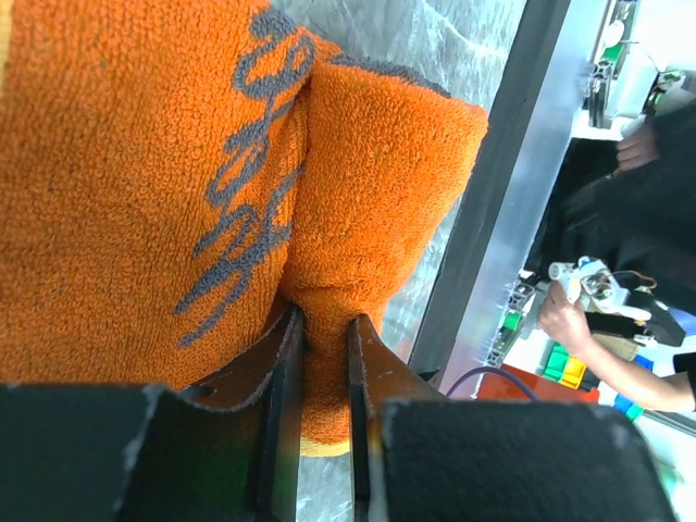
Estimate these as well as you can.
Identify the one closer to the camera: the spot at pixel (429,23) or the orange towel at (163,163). The nearer one is the orange towel at (163,163).
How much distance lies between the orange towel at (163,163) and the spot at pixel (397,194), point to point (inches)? roughly 2.3 in
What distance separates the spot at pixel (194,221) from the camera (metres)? Estimated at 0.100 m.
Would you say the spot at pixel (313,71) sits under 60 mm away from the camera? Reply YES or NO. NO
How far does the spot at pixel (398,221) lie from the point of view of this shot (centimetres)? Around 12.0 cm.
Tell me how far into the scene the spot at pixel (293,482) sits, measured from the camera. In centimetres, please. Around 10.1 cm.
